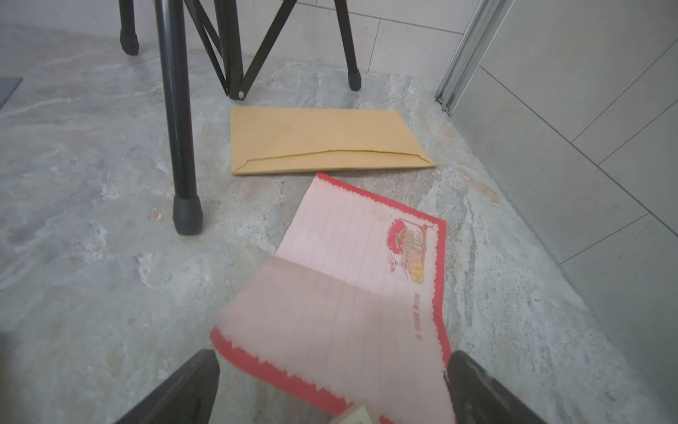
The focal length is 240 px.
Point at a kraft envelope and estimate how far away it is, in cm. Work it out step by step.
Pixel: (322, 136)
Edges: (230, 141), (415, 137)
Size in the image = √((415 − 230)² + (141 − 137)²) = 185 px
Real size ≈ 22.6 cm
Distance from the camera = focal length × real size ÷ size in the image = 240 × 22.6 ÷ 185 = 29.3 cm
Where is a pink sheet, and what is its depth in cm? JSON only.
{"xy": [348, 294], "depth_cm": 16.6}
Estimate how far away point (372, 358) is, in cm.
14.3
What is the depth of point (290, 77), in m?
0.36
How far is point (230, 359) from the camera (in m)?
0.13
